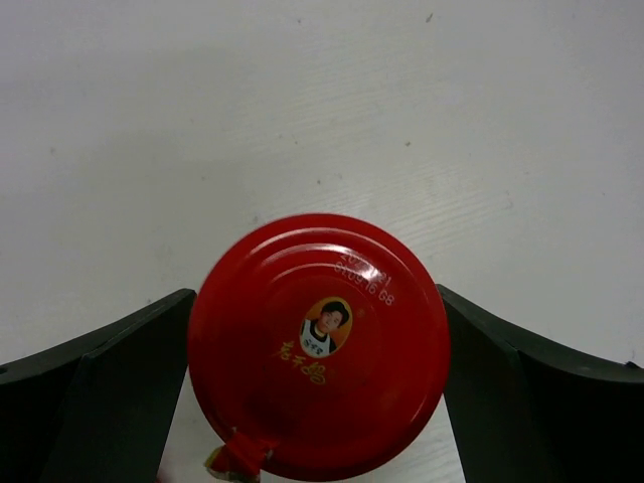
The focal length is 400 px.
depth of the red-capped jar at (320, 342)
Answer: 96 millimetres
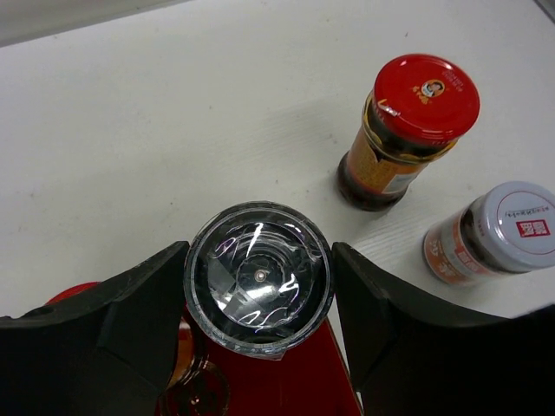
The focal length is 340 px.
depth of the point at (239, 251)
Answer: 141 millimetres
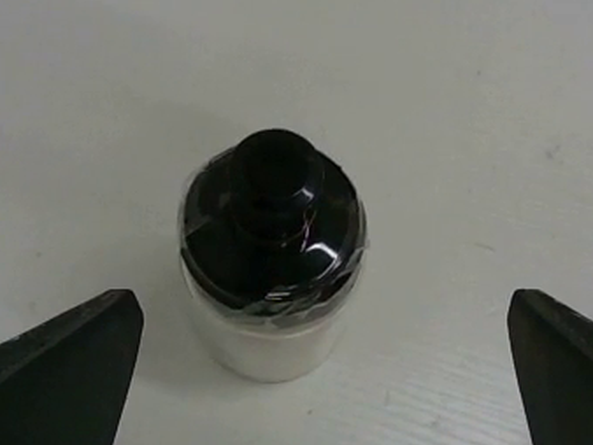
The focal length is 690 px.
depth of the black-capped white bottle at (272, 251)
Answer: 195 millimetres
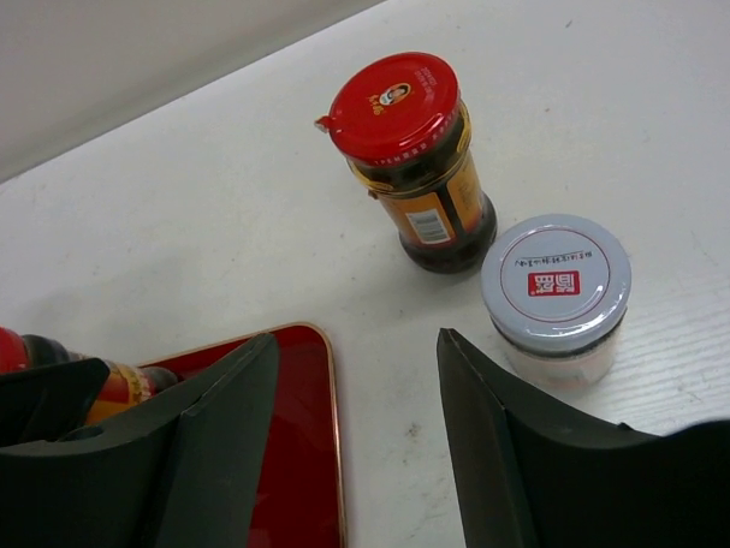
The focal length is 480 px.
depth of the grey-capped pale jar at (557, 293)
Answer: 197 millimetres
